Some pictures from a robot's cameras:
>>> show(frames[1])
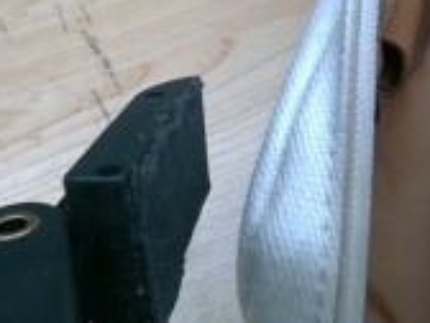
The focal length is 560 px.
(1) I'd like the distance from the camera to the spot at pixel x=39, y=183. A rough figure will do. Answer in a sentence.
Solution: Looking through the camera, the spot at pixel x=39, y=183 is about 18 cm away.
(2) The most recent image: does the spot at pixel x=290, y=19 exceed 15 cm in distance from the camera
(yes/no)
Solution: yes
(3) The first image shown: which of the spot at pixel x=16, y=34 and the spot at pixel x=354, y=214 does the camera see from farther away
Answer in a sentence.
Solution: Of the pair the spot at pixel x=16, y=34 and the spot at pixel x=354, y=214, the one farther out is the spot at pixel x=16, y=34.
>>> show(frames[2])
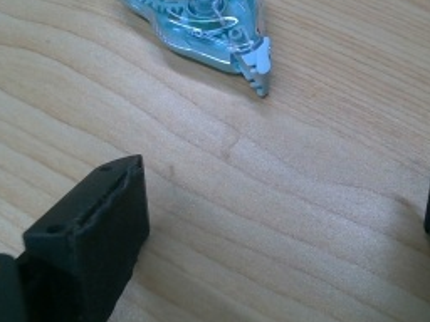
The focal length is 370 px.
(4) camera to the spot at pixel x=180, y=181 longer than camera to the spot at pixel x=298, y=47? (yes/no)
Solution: no
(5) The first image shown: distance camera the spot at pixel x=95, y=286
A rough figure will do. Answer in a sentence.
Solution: In camera coordinates, the spot at pixel x=95, y=286 has a depth of 8 cm.
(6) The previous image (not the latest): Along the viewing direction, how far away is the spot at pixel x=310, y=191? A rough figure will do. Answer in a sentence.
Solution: The z-distance from the camera to the spot at pixel x=310, y=191 is 7 cm.
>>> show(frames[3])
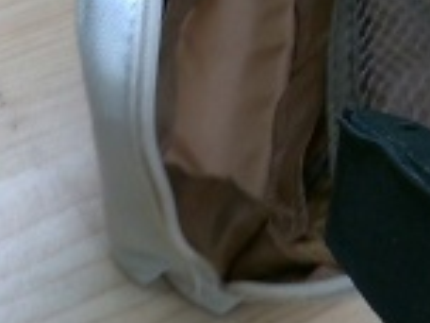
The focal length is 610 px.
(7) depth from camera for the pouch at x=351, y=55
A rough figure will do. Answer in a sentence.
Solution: The distance between the lens and the pouch at x=351, y=55 is 18 cm.
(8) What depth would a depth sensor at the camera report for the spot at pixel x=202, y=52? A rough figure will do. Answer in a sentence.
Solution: The camera is separated from the spot at pixel x=202, y=52 by 23 cm.
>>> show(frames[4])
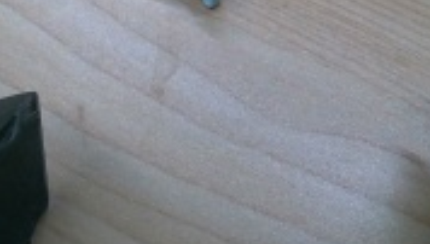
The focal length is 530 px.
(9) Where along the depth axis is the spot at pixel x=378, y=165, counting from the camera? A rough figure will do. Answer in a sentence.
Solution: The spot at pixel x=378, y=165 lies at roughly 11 cm from the camera.
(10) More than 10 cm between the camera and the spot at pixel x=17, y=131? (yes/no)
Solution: no
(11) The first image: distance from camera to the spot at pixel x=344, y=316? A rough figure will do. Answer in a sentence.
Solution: The spot at pixel x=344, y=316 has a depth from the camera of 7 cm.
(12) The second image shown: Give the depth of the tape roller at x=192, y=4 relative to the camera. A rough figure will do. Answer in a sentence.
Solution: The estimated depth of the tape roller at x=192, y=4 from the camera is 13 cm.
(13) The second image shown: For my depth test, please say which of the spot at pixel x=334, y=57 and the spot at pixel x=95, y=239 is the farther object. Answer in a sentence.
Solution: Of the pair the spot at pixel x=334, y=57 and the spot at pixel x=95, y=239, the one farther out is the spot at pixel x=334, y=57.
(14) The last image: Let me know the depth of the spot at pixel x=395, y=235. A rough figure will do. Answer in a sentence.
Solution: The depth of the spot at pixel x=395, y=235 is 10 cm.
